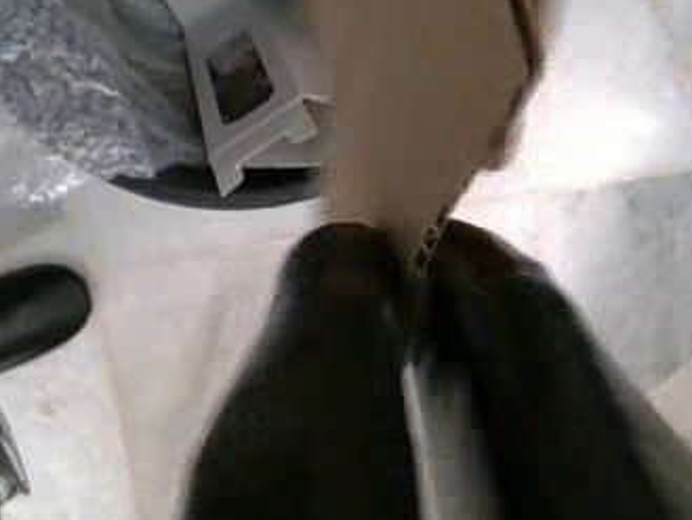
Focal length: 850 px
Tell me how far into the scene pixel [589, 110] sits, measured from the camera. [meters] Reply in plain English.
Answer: The estimated depth of pixel [589, 110] from the camera is 0.734 meters.
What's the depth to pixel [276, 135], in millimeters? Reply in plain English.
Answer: Pixel [276, 135] lies at roughly 449 millimeters from the camera.
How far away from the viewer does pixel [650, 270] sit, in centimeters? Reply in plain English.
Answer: In this image, the depth of pixel [650, 270] is roughly 78.4 centimeters.
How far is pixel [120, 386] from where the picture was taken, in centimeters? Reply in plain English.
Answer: Pixel [120, 386] is at a depth of 69.3 centimeters.
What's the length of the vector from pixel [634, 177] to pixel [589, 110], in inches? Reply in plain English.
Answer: In the real scene, pixel [634, 177] and pixel [589, 110] are separated by 2.9 inches, point to point.
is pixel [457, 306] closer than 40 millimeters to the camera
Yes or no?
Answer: No.
